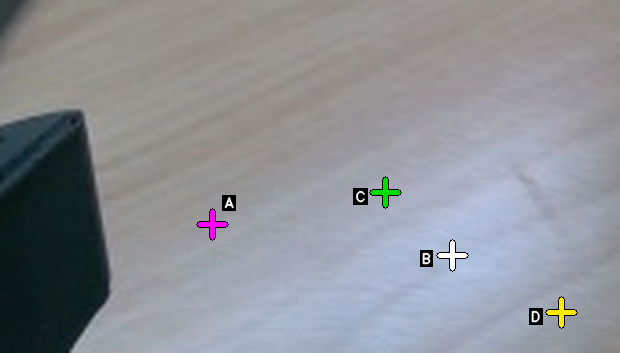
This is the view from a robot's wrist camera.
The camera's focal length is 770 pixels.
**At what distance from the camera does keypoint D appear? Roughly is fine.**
0.14 m

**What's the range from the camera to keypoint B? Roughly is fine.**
0.15 m

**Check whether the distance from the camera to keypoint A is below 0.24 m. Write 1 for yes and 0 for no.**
1

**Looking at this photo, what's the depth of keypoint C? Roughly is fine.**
0.15 m

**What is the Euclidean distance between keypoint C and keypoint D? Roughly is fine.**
0.04 m

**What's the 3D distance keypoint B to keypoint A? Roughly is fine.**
0.05 m

